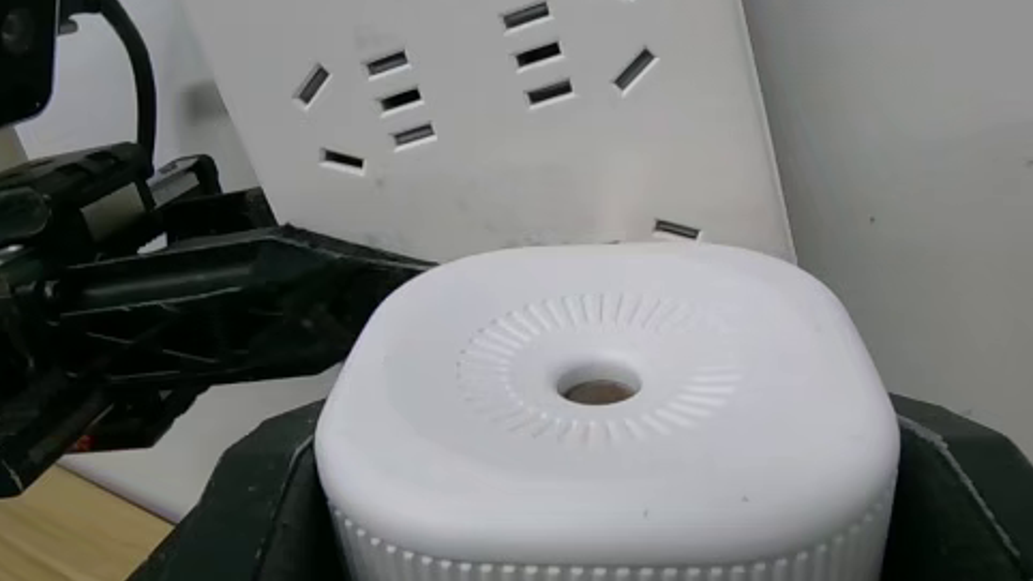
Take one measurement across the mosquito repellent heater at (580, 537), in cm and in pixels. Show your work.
True size ≈ 4.8 cm
Opposite edges: (339, 537), (884, 537)
Size in pixels = 884 - 339 = 545 px
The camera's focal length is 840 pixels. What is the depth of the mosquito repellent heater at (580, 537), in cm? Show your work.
Distance from the camera = focal length · true size / size in pixels = 840 · 4.8 / 545 = 7.4 cm
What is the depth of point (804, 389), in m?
0.079
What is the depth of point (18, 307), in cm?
15.1
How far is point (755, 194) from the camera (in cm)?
14.3
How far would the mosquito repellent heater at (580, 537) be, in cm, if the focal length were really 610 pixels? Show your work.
Distance from the camera = focal length · true size / size in pixels = 610 · 4.8 / 545 = 5.4 cm
